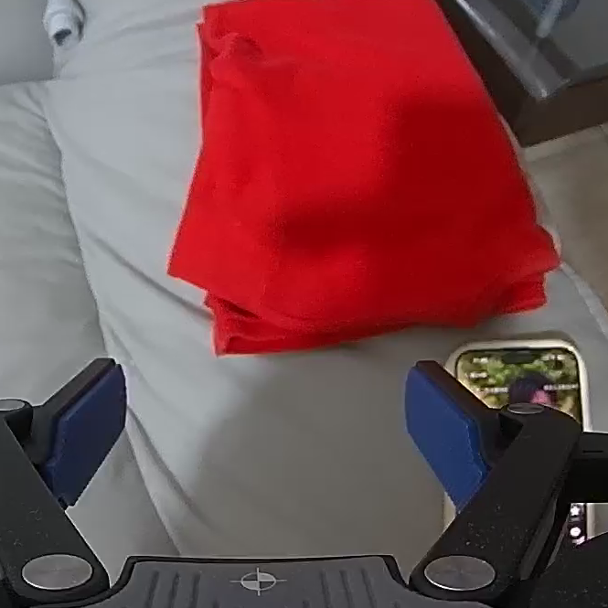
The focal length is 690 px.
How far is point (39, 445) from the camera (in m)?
0.10
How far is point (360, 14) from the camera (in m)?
0.52
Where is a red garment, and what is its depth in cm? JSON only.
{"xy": [360, 194], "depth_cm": 44.2}
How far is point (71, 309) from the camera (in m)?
0.48
